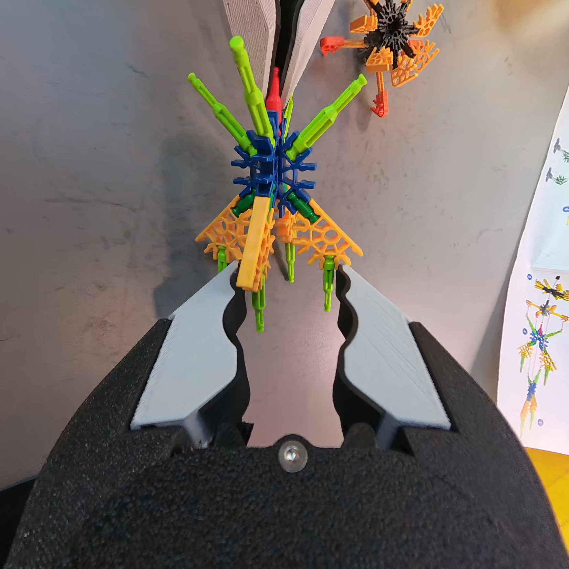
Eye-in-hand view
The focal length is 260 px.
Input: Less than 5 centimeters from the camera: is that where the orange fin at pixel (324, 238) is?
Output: No.
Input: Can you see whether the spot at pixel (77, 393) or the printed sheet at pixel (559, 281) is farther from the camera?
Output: I think the printed sheet at pixel (559, 281).
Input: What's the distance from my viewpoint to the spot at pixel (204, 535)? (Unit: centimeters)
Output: Approximately 4.2 centimeters.
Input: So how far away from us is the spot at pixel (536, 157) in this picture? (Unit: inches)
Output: I'd estimate 10.3 inches.
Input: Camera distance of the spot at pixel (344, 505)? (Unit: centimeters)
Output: Roughly 4.4 centimeters.
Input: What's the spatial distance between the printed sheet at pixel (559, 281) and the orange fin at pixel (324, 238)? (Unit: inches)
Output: I get 12.3 inches.
